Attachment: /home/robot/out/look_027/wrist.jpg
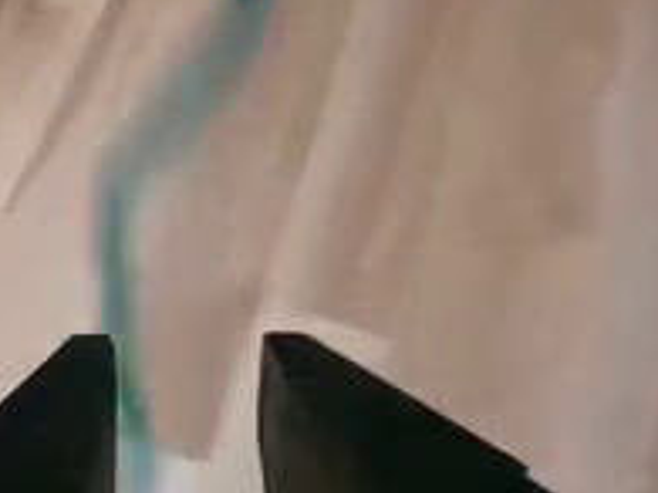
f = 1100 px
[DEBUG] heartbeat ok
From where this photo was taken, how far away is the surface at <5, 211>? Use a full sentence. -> The depth of the surface at <5, 211> is 0.34 m.
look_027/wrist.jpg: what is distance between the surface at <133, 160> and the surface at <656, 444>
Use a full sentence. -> The distance from the surface at <133, 160> to the surface at <656, 444> is 0.17 m.
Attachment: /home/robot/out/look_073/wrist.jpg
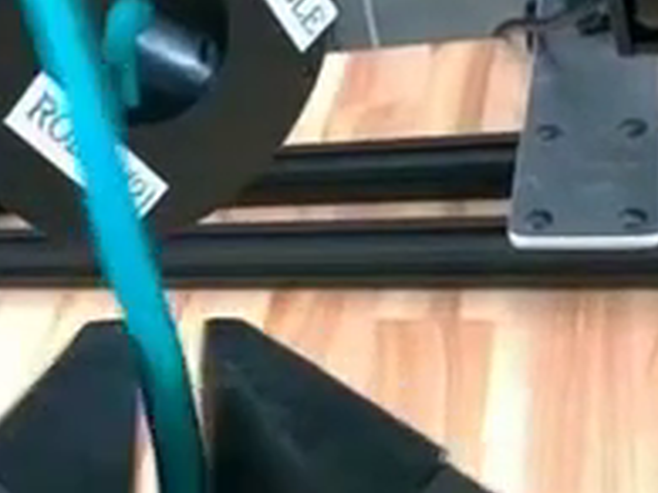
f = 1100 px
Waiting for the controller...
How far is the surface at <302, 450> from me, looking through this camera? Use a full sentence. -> The camera is separated from the surface at <302, 450> by 0.08 m.
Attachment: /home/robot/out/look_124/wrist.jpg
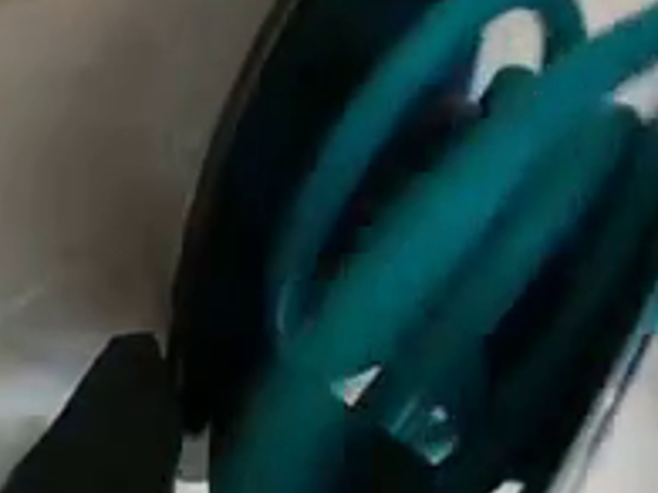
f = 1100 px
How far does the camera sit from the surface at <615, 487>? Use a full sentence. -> The estimated depth of the surface at <615, 487> from the camera is 0.27 m.
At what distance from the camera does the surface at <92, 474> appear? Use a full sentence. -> From the lens, the surface at <92, 474> is about 0.07 m away.
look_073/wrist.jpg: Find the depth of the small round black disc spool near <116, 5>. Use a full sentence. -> From the lens, the small round black disc spool near <116, 5> is about 0.16 m away.
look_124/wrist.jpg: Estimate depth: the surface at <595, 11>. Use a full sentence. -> Relative to the camera, the surface at <595, 11> sits at a depth of 0.18 m.
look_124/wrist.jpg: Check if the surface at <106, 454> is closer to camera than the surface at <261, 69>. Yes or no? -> Yes
